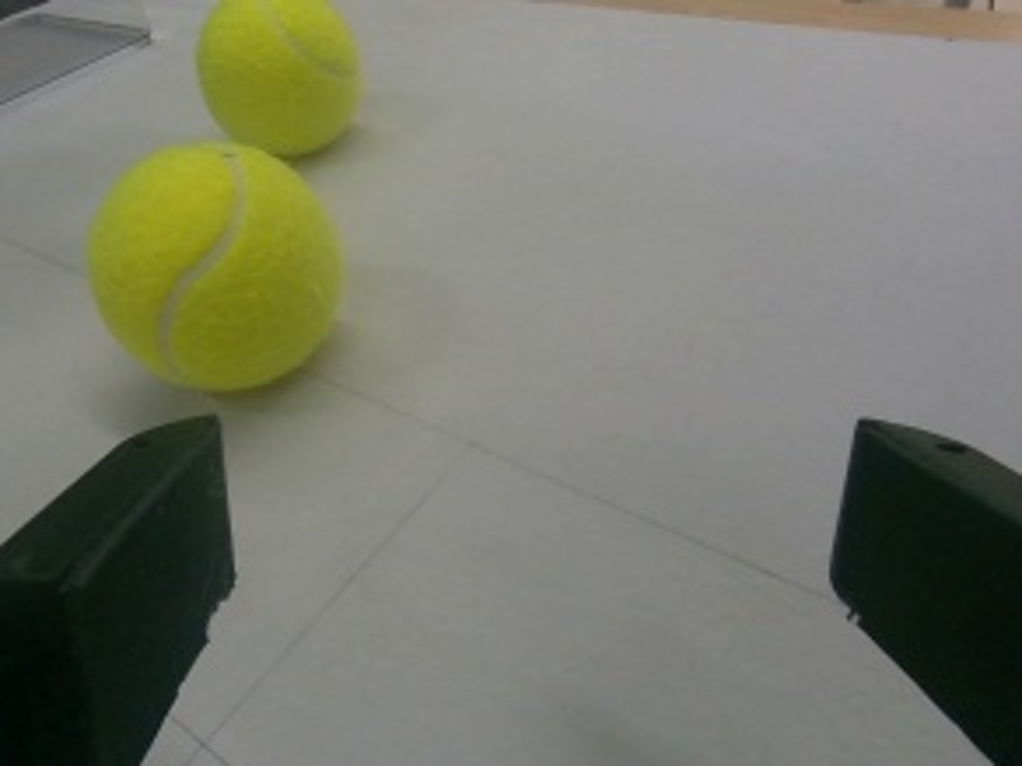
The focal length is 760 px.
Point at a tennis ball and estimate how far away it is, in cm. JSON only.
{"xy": [218, 264], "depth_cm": 18.0}
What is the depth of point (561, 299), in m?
0.233
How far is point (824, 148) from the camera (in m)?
0.276
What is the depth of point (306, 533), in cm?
18.2
